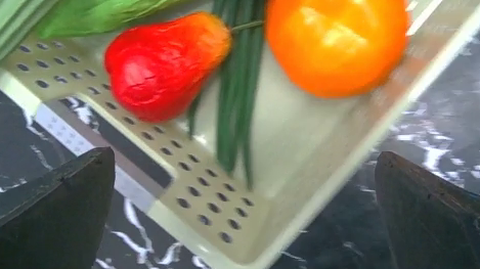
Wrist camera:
the basket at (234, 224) offset from the jaw tips along pointing direction = 2.9 cm
axial distance tip to the round orange fruit = 9.1 cm
sideways move to the basket = Left 0.6 cm
